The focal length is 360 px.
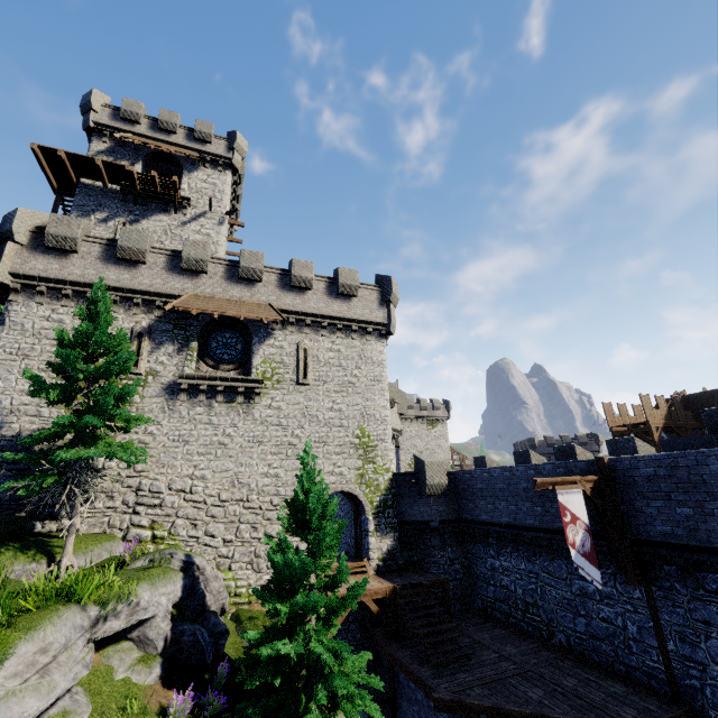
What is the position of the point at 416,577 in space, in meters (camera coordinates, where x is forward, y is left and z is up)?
(17.56, -2.83, -10.67)

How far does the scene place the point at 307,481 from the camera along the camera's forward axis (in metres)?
11.8

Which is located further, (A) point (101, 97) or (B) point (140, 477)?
(A) point (101, 97)

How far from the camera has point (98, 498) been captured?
15117mm

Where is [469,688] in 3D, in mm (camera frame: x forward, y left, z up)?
(11758, -3619, -10784)

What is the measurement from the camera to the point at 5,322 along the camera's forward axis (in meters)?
16.5

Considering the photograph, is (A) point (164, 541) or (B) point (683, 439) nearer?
(B) point (683, 439)

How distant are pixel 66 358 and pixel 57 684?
9.36 meters

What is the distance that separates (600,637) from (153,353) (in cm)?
2243

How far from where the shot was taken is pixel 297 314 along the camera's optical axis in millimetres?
21594

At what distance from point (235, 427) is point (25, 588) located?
964cm

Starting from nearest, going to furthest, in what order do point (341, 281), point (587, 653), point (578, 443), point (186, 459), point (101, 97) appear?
point (587, 653) < point (186, 459) < point (341, 281) < point (101, 97) < point (578, 443)

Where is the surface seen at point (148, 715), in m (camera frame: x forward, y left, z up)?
(8.76, 5.13, -8.69)

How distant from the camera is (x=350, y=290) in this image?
22984 millimetres

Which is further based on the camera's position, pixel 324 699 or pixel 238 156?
pixel 238 156

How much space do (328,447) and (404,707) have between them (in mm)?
11161

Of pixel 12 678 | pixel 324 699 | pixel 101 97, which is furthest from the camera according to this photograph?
pixel 101 97

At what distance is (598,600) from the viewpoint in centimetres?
1312

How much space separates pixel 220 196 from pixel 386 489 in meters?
25.5

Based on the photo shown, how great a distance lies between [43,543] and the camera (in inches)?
497

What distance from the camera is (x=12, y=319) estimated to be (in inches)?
653

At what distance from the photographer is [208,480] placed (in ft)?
56.9

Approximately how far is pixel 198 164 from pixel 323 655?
3299cm
